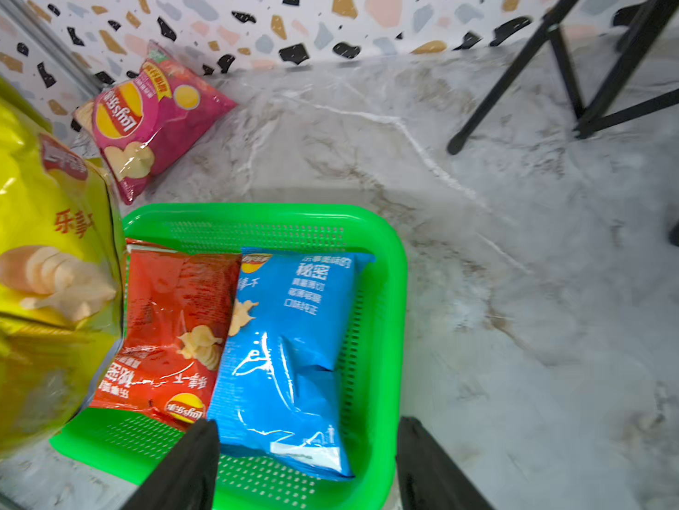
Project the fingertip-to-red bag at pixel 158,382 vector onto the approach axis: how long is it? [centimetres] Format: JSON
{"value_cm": 17.6}

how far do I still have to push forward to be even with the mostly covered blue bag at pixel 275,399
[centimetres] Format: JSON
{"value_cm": 13.8}

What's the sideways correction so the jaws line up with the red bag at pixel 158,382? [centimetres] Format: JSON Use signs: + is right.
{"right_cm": -16.1}

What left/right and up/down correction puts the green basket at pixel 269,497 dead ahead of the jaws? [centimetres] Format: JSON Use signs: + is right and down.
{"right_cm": -3.2, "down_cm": 19.0}

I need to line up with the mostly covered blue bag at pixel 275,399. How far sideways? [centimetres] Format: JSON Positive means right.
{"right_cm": -3.1}

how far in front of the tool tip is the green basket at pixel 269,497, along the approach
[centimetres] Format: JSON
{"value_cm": 8.2}

